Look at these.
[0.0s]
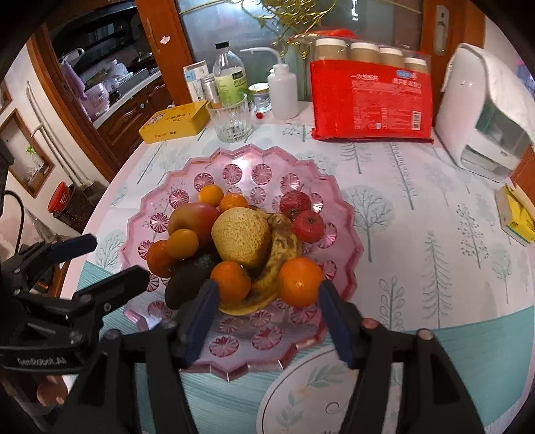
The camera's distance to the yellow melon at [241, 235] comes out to 19.4 centimeters.
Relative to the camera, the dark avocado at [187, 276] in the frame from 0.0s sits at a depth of 19.3 centimeters.
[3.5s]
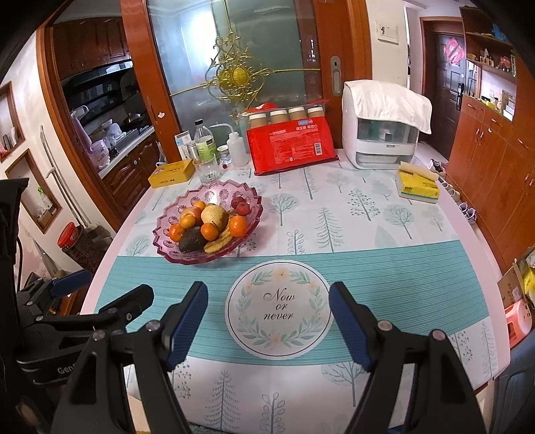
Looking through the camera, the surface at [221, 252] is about 37.7 centimeters away.
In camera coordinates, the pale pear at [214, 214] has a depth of 45.4 centimeters.
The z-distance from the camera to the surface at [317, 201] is 54.5 centimeters.
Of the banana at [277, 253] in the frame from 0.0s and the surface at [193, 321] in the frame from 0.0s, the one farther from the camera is the banana at [277, 253] in the frame from 0.0s.
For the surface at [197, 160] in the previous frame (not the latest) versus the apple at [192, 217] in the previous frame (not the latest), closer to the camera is the apple at [192, 217] in the previous frame (not the latest).
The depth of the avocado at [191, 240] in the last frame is 43.1 centimeters.
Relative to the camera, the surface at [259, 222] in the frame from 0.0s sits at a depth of 20.5 centimeters.
